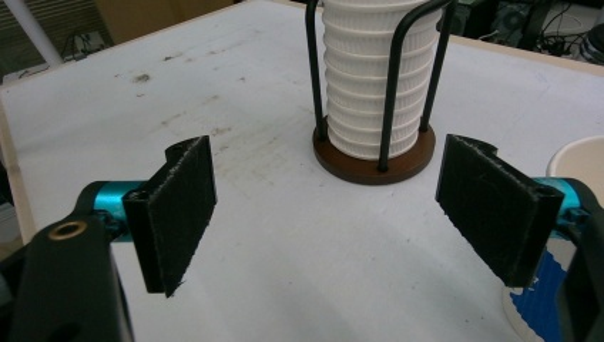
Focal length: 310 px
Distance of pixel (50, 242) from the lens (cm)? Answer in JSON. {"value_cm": 6.1}
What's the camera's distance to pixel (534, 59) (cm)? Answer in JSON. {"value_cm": 36.7}
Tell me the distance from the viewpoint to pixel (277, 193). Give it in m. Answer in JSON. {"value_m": 0.253}
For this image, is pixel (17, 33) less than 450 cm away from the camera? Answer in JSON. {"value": true}
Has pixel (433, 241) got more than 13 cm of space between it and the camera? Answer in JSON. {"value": true}
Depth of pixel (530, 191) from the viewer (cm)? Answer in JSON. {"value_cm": 7.1}
